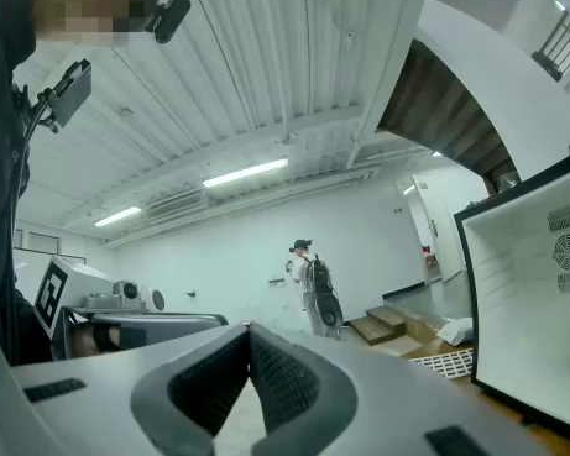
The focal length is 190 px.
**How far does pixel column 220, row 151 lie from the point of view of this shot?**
Approx. 2.17 m.

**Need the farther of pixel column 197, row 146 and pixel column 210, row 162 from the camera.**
Pixel column 210, row 162.

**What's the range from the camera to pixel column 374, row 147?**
Approx. 2.93 m.

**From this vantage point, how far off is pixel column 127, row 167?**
Approx. 1.99 m.

